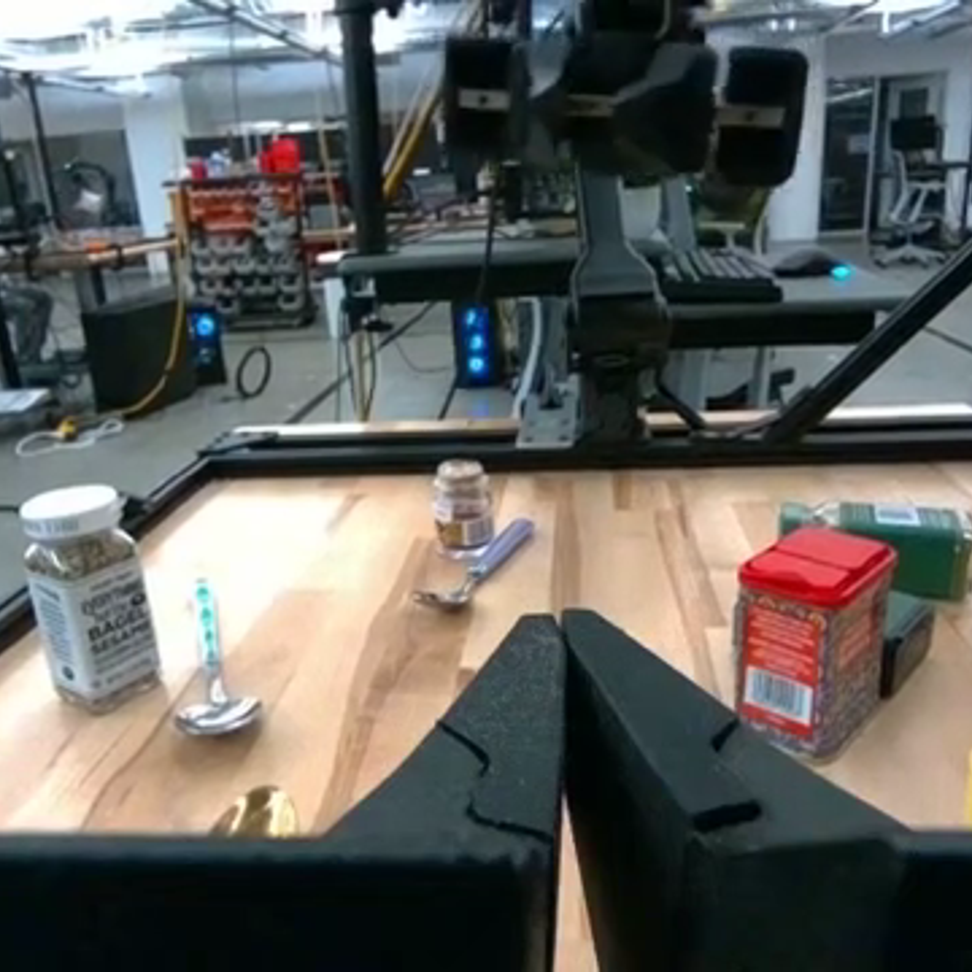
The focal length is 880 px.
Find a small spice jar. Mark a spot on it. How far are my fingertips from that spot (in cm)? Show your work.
Where the fingertips would meet: at (556, 647), depth ≈ 11.0 cm
Small spice jar: at (79, 557), depth ≈ 42.5 cm
Ahead = object depth - fingertip depth = 42.5 - 11.0 = 31.5 cm
Right of the fingertips ≈ -20.3 cm
Down from the fingertips ≈ 1.2 cm
Straight-line distance = √(ahead² + right² + down²) = √(31.5² + (-20.3)² + 1.2²) = 37.5 cm
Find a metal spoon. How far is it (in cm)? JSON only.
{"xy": [441, 598], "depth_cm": 51.9}
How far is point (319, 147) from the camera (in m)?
4.77
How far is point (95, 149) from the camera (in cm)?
490.9
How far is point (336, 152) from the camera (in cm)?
479.9
